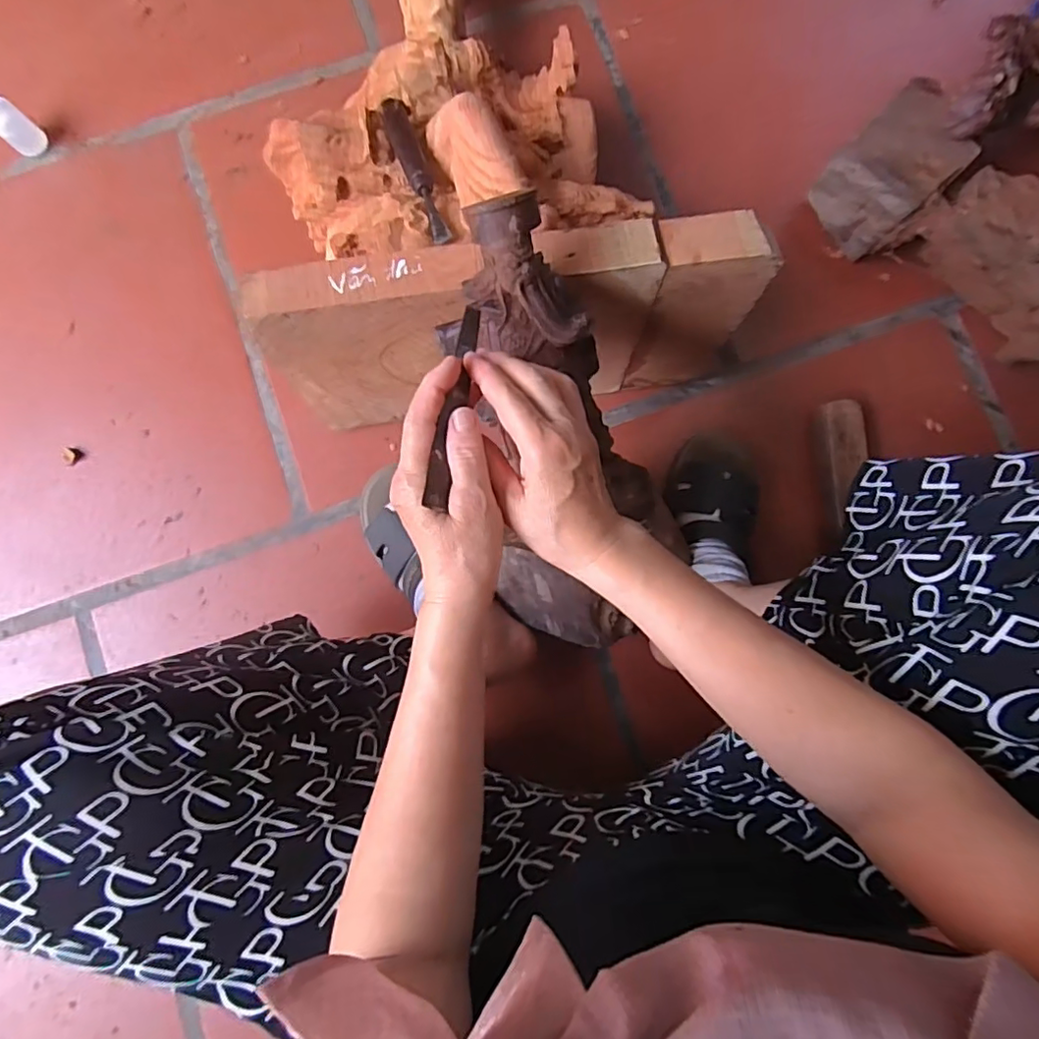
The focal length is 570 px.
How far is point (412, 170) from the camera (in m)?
0.49
